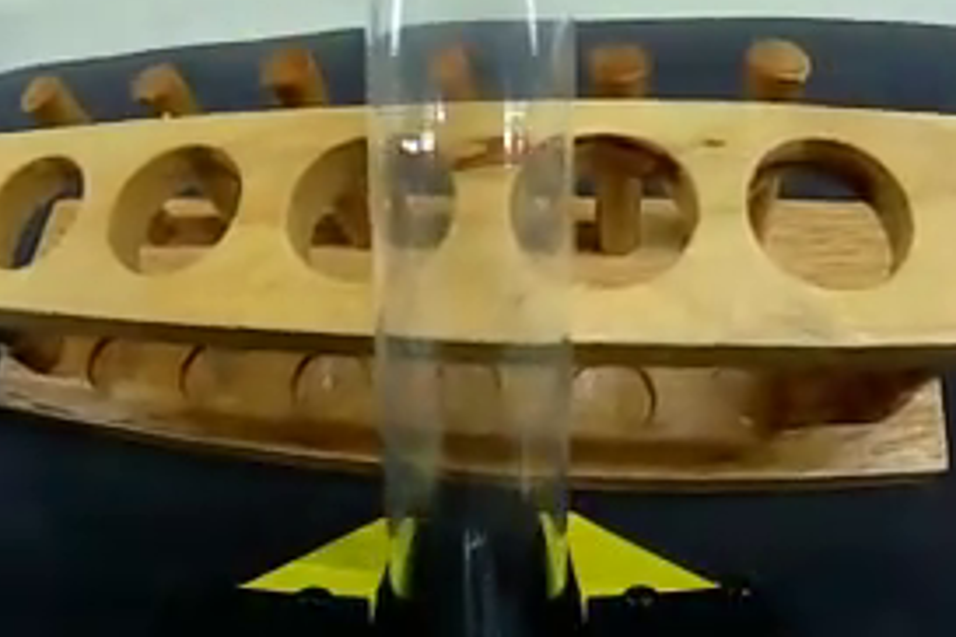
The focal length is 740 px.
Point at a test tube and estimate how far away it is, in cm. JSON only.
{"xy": [463, 148], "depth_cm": 8.1}
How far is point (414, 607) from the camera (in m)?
0.086
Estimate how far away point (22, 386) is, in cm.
16.8
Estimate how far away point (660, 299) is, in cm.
8.4
